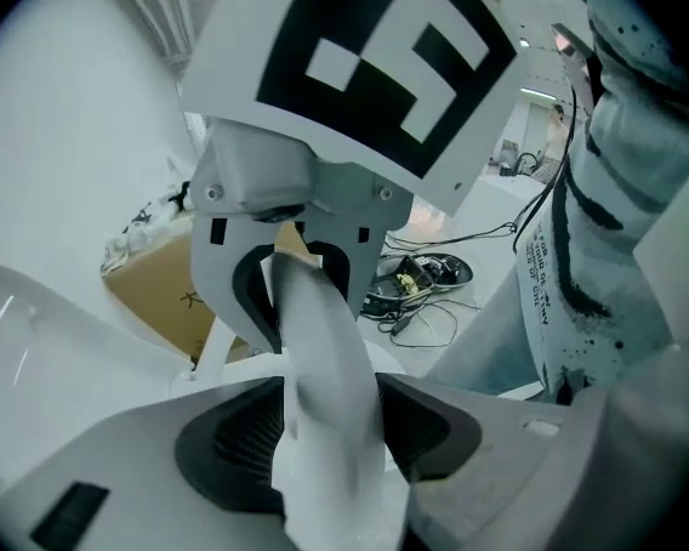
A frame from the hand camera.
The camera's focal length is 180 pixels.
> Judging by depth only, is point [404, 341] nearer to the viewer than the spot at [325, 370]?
No.
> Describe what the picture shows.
A gripper with dark pads holds a smooth, curved white object, with a cardboard box on the left, cables on the floor behind and someone's printed clothing on the right.
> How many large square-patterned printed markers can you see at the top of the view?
There is one large printed marker.
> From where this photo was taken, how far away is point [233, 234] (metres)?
0.094 m.
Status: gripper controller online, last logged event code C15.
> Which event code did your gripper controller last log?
The last logged event code is C15.
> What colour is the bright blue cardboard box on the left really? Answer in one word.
Brown
